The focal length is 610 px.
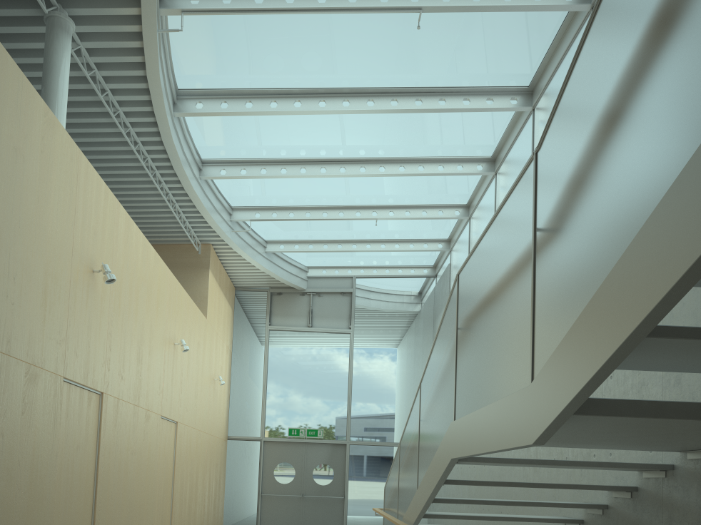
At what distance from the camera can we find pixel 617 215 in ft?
6.29

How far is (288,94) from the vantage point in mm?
8408

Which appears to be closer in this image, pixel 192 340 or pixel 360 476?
pixel 192 340

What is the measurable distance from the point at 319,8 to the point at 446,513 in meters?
4.97

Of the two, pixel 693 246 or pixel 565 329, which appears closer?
pixel 693 246

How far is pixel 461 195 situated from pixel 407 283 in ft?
12.8

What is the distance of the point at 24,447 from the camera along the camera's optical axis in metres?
4.43

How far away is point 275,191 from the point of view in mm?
10986

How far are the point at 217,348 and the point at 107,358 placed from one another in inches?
240

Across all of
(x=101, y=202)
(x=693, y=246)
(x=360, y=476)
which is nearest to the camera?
(x=693, y=246)

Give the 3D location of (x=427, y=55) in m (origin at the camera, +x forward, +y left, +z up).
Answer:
(7.83, -0.87, 2.24)

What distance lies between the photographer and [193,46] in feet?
24.7

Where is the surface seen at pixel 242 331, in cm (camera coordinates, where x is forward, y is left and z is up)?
(1432, 253, -157)

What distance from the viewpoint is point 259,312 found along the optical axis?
14486 mm

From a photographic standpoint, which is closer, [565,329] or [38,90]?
[565,329]

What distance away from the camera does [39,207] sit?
505cm

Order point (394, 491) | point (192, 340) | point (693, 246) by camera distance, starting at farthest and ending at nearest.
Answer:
point (192, 340), point (394, 491), point (693, 246)

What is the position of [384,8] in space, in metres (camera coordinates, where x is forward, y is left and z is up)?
(6.77, -0.32, 2.33)

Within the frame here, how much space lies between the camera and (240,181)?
10.6 m

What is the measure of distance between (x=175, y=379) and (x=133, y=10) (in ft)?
15.5

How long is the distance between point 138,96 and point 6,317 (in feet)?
12.2

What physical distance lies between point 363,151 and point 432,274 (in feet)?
18.8

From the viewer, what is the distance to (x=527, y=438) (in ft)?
7.78
